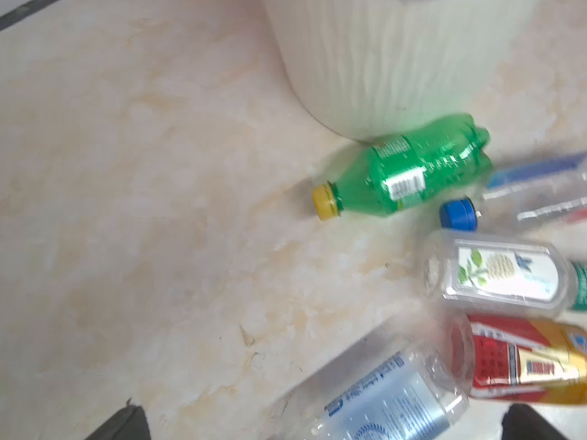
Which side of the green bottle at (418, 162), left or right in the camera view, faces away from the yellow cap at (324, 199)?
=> right
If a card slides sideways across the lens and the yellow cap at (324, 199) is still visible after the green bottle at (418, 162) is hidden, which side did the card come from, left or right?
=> right
